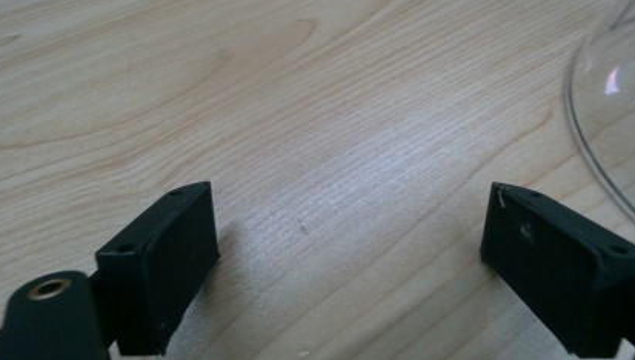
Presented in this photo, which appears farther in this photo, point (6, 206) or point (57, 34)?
point (57, 34)

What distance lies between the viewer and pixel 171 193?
3.25 inches

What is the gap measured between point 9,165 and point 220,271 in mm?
87

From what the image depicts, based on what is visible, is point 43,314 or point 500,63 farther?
point 500,63

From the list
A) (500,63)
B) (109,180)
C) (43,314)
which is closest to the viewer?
(43,314)

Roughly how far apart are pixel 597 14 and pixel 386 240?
0.499 feet

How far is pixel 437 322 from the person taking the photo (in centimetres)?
9.2

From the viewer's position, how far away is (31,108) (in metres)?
0.128

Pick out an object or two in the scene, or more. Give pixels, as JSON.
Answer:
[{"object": "clear glass container", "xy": [605, 128]}]

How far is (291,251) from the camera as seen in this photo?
102mm

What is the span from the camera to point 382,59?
0.461 feet

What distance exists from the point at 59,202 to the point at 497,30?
187mm

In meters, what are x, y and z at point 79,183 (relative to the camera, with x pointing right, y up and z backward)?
(-0.081, -0.001, -0.113)

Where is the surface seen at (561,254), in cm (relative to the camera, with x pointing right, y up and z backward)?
(4.8, -1.5, -6.5)

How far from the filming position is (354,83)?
0.134 m

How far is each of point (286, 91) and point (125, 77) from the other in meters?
0.067

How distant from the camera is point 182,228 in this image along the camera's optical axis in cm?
7.3

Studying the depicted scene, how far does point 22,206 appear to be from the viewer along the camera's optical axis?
10.8 cm
